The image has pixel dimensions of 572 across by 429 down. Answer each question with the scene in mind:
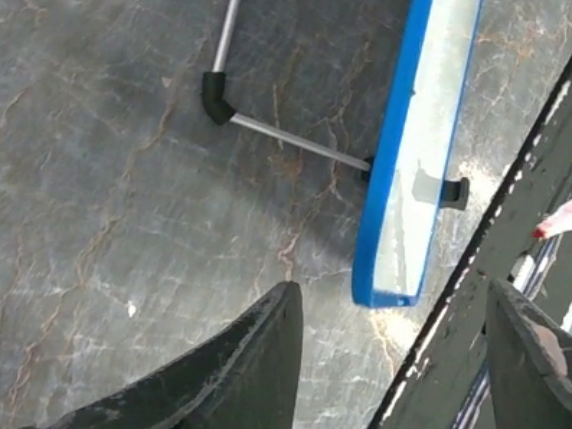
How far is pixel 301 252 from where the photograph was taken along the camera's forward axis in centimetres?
34.2

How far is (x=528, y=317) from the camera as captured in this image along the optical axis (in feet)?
0.351

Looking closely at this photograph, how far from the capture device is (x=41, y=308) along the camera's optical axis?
28.3 centimetres

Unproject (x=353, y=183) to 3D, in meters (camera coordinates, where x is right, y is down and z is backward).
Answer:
(0.040, -0.018, -0.357)

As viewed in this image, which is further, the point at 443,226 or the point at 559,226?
the point at 443,226

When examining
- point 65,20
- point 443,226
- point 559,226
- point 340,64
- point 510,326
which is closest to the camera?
point 510,326

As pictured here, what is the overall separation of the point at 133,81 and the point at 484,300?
0.265 metres

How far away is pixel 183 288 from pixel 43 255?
62mm

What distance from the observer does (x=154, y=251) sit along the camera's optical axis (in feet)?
0.998

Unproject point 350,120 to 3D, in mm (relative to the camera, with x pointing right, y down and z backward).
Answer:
(38, -53, -353)

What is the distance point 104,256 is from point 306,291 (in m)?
0.106

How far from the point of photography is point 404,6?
1.211 feet

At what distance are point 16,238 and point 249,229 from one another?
0.104 m

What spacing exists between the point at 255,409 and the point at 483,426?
36.6 centimetres

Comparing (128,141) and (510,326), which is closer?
(510,326)

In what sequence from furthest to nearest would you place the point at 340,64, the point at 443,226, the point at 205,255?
the point at 443,226 > the point at 340,64 > the point at 205,255

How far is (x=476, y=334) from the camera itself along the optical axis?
41.3 centimetres

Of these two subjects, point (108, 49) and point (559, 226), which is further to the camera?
point (108, 49)

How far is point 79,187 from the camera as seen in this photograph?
28.7 centimetres

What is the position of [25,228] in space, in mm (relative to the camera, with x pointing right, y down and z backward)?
(-104, 6, -278)

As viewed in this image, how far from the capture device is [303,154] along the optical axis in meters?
0.340

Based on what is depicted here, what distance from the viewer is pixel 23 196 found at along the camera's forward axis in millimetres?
278

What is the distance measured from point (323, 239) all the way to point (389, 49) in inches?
4.72
